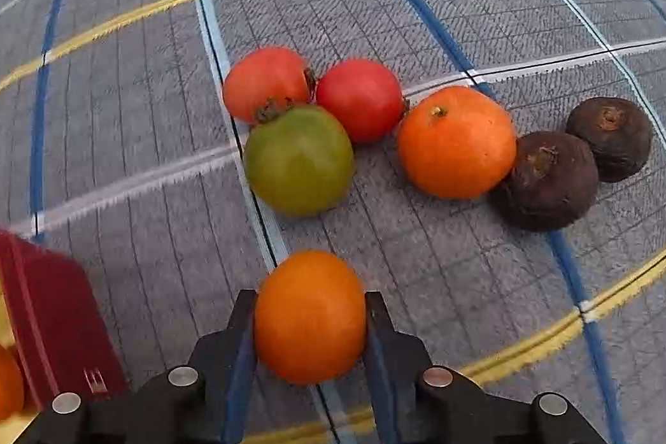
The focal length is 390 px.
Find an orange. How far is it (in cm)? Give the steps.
Position in the image: (311, 304)
Endpoints: (255, 317), (365, 317)
Apparent span = 365 - 255 = 110 px
True span ~ 3.0 cm
Distance = focal length * true span / apparent span = 390 * 3.0 / 110 = 10.6 cm
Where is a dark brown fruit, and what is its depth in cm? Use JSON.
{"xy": [548, 190], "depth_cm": 11.5}
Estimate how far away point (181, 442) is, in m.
0.061
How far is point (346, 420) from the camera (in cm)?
11.6
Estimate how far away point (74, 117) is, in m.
0.170
